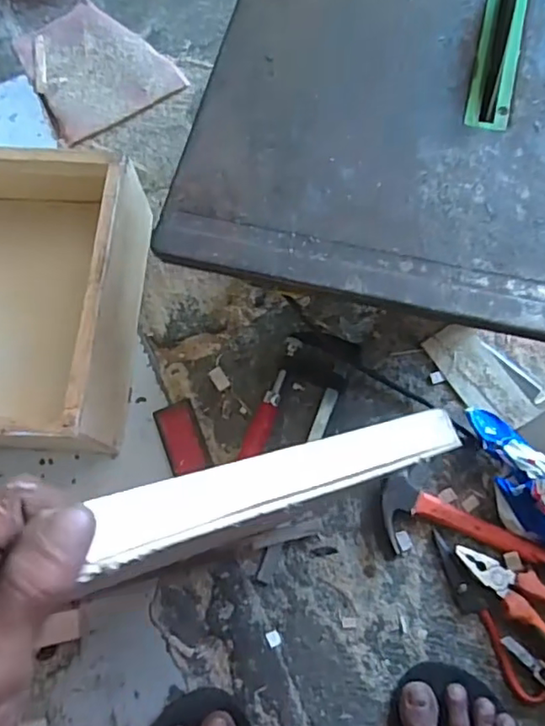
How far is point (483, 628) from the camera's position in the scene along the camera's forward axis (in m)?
0.549

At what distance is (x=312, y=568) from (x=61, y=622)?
0.238 meters

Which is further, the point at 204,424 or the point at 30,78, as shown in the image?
the point at 30,78

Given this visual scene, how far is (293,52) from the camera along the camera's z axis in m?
0.458

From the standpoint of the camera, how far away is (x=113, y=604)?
1.861 ft

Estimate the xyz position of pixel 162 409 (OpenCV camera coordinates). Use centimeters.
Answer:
(-11.3, 4.8, 61.1)

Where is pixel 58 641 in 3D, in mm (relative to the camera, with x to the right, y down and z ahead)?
(-194, 253, 551)

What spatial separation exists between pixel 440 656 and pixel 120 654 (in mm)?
297

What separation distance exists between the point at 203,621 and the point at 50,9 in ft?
2.679

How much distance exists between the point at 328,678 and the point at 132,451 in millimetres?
290

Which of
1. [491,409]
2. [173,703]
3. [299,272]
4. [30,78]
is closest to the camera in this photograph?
[299,272]

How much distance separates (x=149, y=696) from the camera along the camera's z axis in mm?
552

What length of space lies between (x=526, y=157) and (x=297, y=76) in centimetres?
18.7

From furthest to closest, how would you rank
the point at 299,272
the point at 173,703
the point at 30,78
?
the point at 30,78 > the point at 173,703 > the point at 299,272

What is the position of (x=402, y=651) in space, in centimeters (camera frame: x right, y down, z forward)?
(12.2, 26.9, 55.4)

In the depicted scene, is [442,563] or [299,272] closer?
[299,272]

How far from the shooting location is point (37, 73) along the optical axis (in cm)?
76.1

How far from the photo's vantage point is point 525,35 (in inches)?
17.45

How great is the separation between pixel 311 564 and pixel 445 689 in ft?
0.516

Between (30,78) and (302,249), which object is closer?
(302,249)

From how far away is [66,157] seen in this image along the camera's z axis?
1.862ft

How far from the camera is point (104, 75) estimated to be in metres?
0.755

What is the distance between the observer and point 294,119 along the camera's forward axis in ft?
1.445
